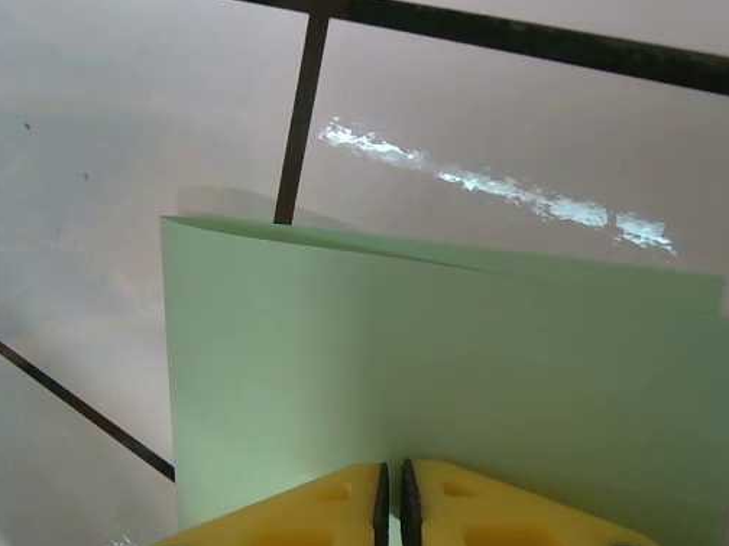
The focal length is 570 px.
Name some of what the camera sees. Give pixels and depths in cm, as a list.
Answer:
- paper [460, 360]: 8.5 cm

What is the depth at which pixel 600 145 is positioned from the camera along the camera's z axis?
0.230 ft

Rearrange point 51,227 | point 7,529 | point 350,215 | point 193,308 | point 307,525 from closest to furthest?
1. point 307,525
2. point 350,215
3. point 193,308
4. point 51,227
5. point 7,529

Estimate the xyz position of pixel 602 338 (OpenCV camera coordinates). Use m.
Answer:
(0.031, 0.009, 0.073)

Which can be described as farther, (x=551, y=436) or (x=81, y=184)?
(x=81, y=184)

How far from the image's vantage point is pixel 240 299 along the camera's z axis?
0.348 feet

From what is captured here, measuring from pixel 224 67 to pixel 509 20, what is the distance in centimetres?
5.1

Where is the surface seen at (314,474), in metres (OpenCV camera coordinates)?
(-0.009, 0.037, 0.105)

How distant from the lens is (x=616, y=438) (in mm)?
75

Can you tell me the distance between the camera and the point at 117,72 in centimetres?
11.6

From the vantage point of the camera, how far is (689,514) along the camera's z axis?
0.072 metres

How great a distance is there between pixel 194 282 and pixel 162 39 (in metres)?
0.046

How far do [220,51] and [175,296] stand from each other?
0.048 meters

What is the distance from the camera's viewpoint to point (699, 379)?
0.068 m

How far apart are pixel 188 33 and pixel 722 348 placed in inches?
3.87

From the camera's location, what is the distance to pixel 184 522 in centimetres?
12.8

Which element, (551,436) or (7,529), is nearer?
(551,436)

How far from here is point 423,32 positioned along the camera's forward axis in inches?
3.16
